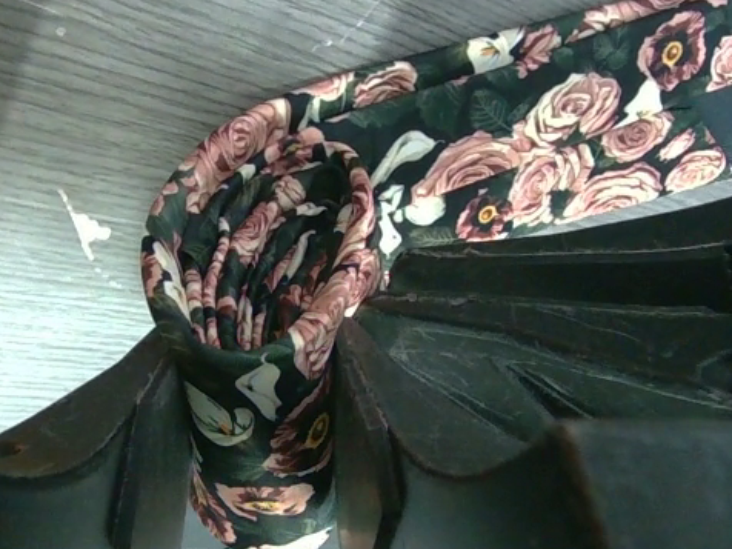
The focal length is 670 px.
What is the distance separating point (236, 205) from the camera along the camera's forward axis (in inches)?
5.70

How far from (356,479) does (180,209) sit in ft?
0.230

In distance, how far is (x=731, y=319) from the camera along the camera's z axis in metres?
0.114

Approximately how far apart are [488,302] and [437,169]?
0.195 ft

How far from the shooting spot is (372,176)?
181 mm

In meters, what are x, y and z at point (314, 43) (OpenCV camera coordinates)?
(-0.013, -0.057, 0.162)

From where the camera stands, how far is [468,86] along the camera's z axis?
0.591 feet

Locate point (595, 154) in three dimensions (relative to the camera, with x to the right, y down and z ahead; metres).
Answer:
(0.069, -0.037, 0.211)

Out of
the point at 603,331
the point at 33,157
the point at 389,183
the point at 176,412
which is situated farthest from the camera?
the point at 389,183

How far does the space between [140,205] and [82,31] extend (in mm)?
48

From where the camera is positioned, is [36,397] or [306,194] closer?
[306,194]

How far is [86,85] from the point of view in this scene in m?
0.144

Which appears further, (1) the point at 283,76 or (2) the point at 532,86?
(2) the point at 532,86

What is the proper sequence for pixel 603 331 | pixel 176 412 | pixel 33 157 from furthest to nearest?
pixel 33 157, pixel 603 331, pixel 176 412

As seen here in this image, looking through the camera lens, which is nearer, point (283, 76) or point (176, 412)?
point (176, 412)

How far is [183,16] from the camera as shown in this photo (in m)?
0.144

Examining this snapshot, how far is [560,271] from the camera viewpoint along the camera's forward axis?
146 millimetres

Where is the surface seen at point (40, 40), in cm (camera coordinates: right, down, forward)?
(-7.1, -5.1, 13.4)

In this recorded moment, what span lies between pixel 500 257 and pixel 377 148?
4.7cm

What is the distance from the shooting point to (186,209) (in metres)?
0.135

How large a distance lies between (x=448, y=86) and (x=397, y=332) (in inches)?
2.78

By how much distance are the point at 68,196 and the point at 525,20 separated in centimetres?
13.0

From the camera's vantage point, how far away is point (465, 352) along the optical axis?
0.463ft
